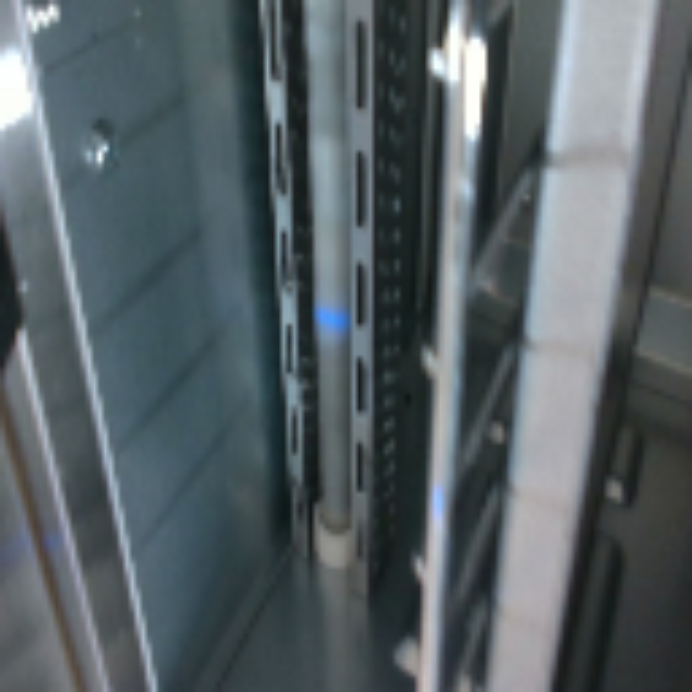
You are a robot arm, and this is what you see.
**Question:** how far apart point (197, 386) and point (619, 646)
Answer in inches. Just the number.
**Answer:** 5.9

**Question:** How far back from the lens is point (197, 381), in inches? Just the number.
**Answer:** 7.0

**Question:** Work out how far point (197, 386) is from the camera's viewpoint. Answer in inches. Just the number.
**Answer:** 7.0

**Question:** Tell me how far into the scene point (251, 240) sits, measured from the camera. Answer in inches. Just the number.
**Answer:** 7.5

**Question:** Do you think point (159, 278) or point (619, 646) is closer to the camera?
**Answer:** point (159, 278)

**Question:** In this photo, does point (262, 591) lie less than 20 in from the point the shot was taken from?
**Answer:** Yes.

**Question:** From the camera, how far is point (273, 494), in inches? Just the number.
**Answer:** 8.9

**Question:** Point (262, 591) and point (197, 381): distance, in inches? Just the number.
**Answer:** 2.9

